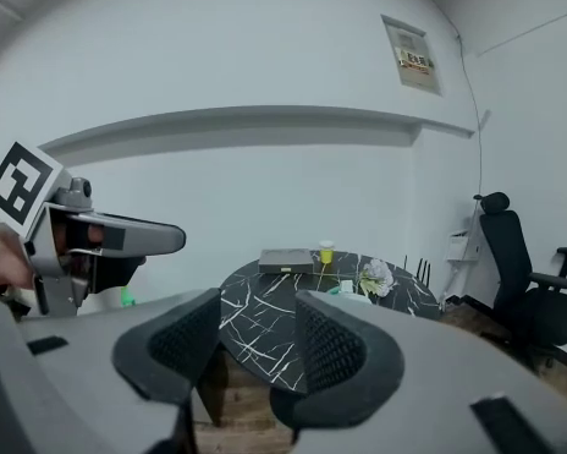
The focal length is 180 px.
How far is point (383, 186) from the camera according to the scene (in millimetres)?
1113

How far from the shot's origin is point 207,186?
90.1 cm

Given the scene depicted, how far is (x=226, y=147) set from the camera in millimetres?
877

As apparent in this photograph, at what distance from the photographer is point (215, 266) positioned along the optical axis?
1.005 meters

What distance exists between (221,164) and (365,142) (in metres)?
0.869

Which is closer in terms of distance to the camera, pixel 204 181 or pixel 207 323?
pixel 207 323

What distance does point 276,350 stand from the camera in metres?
0.430

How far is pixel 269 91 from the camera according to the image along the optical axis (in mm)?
712

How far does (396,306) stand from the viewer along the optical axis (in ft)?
1.836

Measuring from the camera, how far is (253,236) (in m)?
1.010

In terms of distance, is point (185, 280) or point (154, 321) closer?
point (154, 321)

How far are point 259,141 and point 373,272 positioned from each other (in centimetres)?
81.0

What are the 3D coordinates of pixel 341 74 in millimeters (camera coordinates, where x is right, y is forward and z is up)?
(325, 753, 770)

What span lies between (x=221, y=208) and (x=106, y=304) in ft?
3.583

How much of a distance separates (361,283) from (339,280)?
0.290 feet

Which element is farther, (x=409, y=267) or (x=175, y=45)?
(x=409, y=267)

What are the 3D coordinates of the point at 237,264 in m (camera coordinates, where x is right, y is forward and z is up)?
(-0.257, 1.027, -0.220)

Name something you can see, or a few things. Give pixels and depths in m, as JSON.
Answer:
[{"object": "table", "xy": [260, 324], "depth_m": 0.520}]
